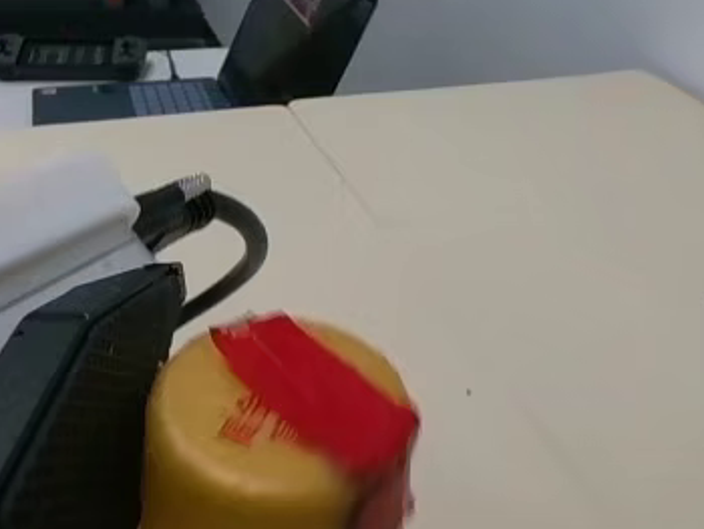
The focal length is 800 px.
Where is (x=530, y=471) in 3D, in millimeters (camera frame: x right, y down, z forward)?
(81, 94, 363)

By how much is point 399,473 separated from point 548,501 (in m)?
0.289

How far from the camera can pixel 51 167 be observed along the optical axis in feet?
0.403

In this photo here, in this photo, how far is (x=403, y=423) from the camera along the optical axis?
0.281 ft

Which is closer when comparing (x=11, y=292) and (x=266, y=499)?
(x=266, y=499)

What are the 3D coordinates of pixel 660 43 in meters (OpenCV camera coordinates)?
(0.320, -0.229, 0.796)

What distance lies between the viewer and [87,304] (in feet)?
0.259

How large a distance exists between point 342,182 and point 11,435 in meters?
0.513

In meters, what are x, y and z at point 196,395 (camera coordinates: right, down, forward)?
(-0.016, 0.014, 0.084)

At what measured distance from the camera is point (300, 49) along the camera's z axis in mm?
890

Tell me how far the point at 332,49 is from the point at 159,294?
0.791 meters

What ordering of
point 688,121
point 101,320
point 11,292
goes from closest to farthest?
point 101,320, point 11,292, point 688,121

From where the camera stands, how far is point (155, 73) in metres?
0.995

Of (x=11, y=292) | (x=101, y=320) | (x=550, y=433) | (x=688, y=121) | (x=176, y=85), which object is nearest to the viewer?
(x=101, y=320)

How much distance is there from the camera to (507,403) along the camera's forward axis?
0.397 meters

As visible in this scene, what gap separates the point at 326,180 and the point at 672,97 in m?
0.398

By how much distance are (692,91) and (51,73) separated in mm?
737

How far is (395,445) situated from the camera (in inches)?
3.28

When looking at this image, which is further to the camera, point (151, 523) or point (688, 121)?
point (688, 121)

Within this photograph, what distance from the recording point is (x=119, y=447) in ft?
0.255

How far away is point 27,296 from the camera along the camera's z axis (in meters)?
0.112
